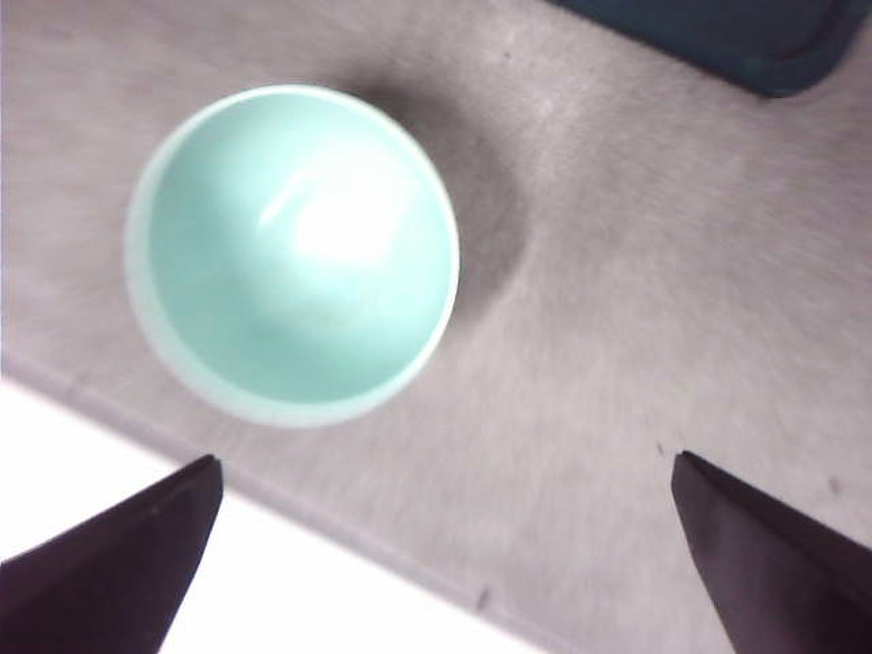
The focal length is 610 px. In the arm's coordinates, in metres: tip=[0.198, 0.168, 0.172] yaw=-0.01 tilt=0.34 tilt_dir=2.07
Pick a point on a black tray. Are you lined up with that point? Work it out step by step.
Black tray: at (736, 34)
Spot straight below the gripper: (506, 367)
Offset right in the image: about 0.087 m
Offset up in the image: about 0.135 m
Image right, in the arm's axes = (cos(yaw), sin(yaw)) = (cos(-0.01), sin(-0.01)) = (1.000, -0.010)
Image up, in the arm's axes = (-sin(yaw), cos(yaw)) = (0.010, 1.000)
Move = offset right * image right + offset up * image up = 0.087 * (1.000, -0.010) + 0.135 * (0.010, 1.000) = (0.088, 0.134) m
Target = tip + move = (0.198, 0.168) + (0.088, 0.134) = (0.286, 0.302) m
Length of the move = sqrt(0.088^2 + 0.134^2) = 0.160 m
Lined up (within 0.02 m)? 0.160 >= 0.02, so no
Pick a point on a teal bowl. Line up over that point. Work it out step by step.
Teal bowl: at (293, 252)
Spot straight below the gripper: (506, 367)
Offset right in the image: about -0.096 m
Offset up in the image: about 0.050 m
Image right, in the arm's axes = (cos(yaw), sin(yaw)) = (cos(-0.01), sin(-0.01)) = (1.000, -0.010)
Image up, in the arm's axes = (-sin(yaw), cos(yaw)) = (0.010, 1.000)
Move = offset right * image right + offset up * image up = -0.096 * (1.000, -0.010) + 0.050 * (0.010, 1.000) = (-0.096, 0.051) m
Target = tip + move = (0.198, 0.168) + (-0.096, 0.051) = (0.102, 0.219) m
Length of the move = sqrt((-0.096)^2 + 0.051^2) = 0.109 m
Already lined up (within 0.02 m)? 0.109 >= 0.02, so no
